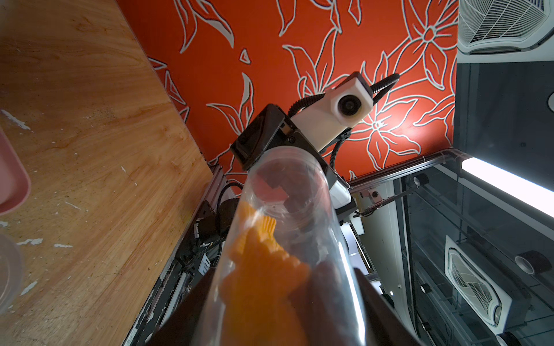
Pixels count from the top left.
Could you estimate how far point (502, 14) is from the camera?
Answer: I'd say 144.2 cm.
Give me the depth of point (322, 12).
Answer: Point (322, 12) sits about 59.7 cm away.
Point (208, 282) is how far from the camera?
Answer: 12.3 cm, roughly.
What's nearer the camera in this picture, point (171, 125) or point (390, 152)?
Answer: That would be point (171, 125).
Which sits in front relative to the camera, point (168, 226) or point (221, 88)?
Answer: That would be point (168, 226).
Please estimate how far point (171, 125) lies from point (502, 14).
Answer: I get 236.7 cm.
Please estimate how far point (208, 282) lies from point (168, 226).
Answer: The distance is about 36.5 cm.
